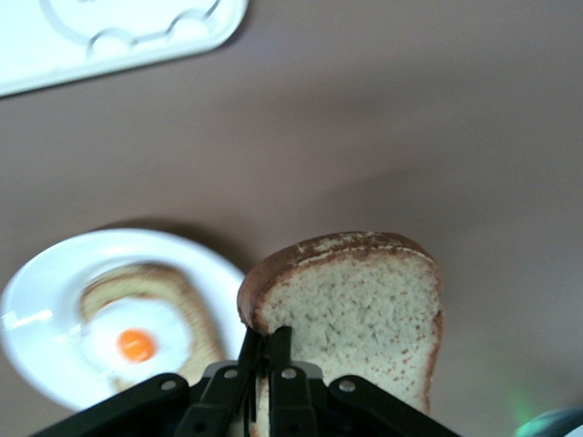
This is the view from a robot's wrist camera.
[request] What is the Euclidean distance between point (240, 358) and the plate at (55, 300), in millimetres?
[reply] 255 millimetres
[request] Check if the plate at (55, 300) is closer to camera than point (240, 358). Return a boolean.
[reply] false
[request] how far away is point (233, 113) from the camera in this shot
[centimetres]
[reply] 26.8 centimetres
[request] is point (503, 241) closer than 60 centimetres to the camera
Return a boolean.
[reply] true
